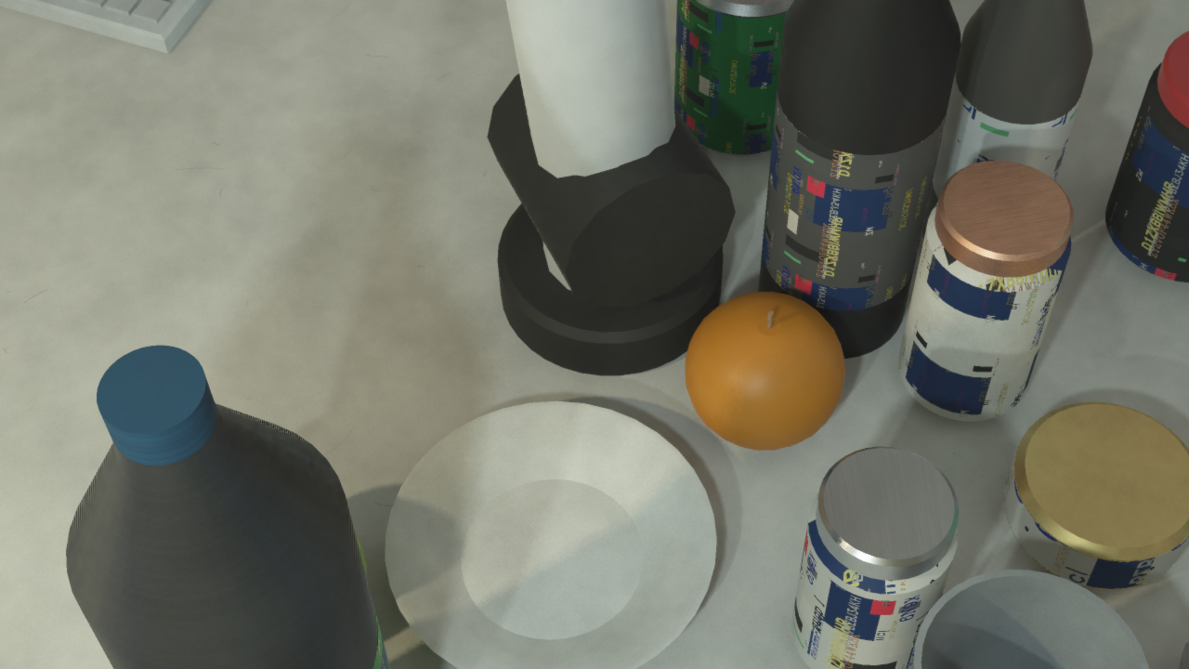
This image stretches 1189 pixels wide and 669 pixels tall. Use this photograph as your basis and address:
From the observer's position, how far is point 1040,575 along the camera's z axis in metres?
0.682

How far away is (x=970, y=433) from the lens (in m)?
0.825

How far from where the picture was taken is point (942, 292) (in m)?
0.761

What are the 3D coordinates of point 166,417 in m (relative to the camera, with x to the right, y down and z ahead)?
(-0.117, 0.023, 0.462)

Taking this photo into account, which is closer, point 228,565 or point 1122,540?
point 228,565

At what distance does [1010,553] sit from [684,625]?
0.162m

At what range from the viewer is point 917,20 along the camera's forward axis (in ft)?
2.270

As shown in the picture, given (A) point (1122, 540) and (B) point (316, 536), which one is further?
(A) point (1122, 540)

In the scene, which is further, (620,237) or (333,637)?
(620,237)

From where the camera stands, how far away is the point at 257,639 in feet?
1.660

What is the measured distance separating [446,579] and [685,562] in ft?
0.358

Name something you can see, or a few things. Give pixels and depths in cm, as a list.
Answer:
- can (1100, 495): 76.2 cm
- jar (873, 559): 65.5 cm

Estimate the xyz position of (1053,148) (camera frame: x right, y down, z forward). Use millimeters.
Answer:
(220, -89, 811)

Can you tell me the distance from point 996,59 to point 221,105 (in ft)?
1.452

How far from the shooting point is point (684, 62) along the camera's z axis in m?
0.904

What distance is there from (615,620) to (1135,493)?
0.791 ft

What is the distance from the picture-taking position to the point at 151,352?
0.475m

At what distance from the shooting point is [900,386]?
0.842 meters
